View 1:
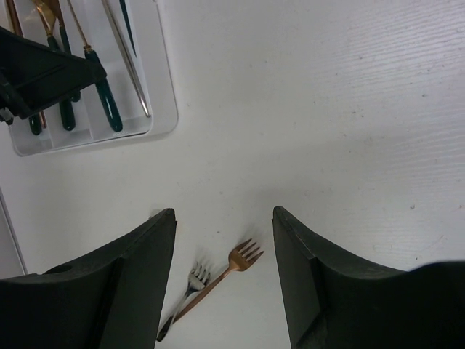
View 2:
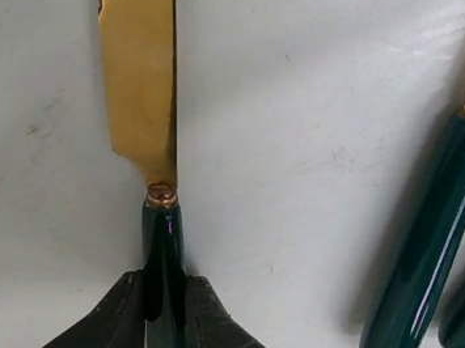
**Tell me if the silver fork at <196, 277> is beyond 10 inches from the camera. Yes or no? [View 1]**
yes

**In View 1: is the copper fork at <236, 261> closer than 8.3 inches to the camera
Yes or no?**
no

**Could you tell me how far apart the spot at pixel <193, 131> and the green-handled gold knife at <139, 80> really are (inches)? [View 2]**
They're about 0.7 inches apart.

